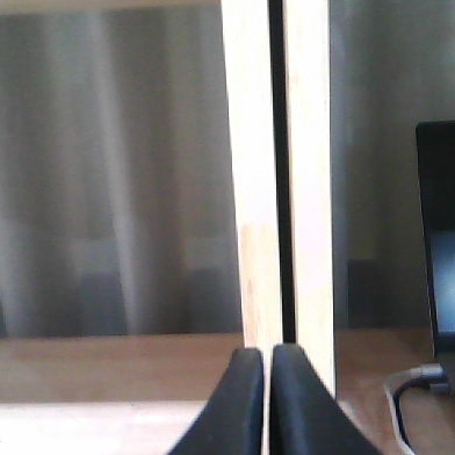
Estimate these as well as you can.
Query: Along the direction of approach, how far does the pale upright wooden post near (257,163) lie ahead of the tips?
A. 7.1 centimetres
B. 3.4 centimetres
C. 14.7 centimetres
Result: C
